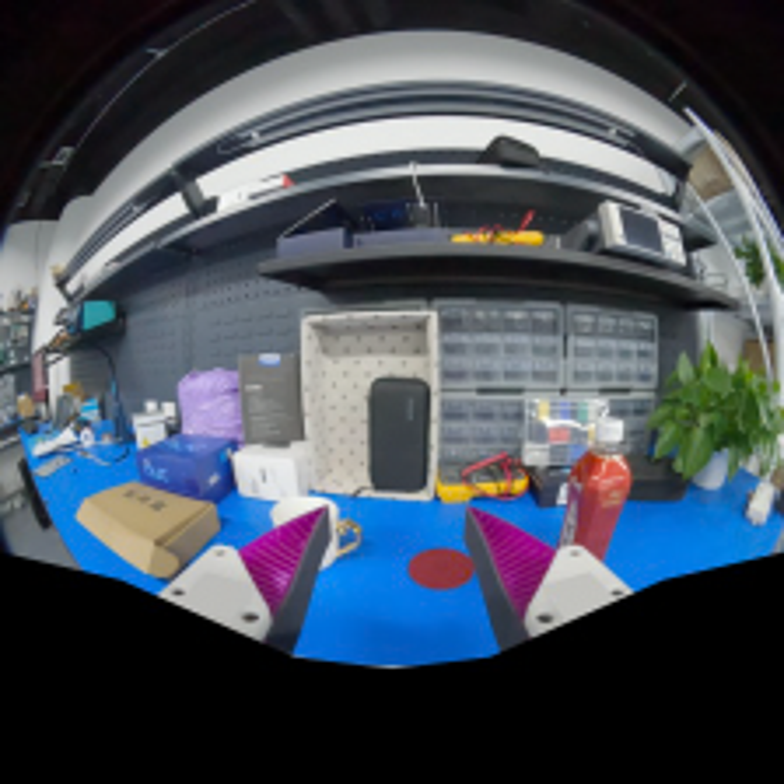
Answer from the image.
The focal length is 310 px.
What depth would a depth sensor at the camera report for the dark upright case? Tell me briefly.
55.0 cm.
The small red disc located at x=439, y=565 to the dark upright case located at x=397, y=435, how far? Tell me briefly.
Around 25.0 cm, point to point.
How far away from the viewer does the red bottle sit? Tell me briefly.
Maybe 21.3 cm.
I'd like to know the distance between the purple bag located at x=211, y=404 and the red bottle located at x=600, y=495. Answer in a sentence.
I get 73.8 cm.
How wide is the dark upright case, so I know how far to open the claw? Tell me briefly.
Somewhere near 10.9 cm.
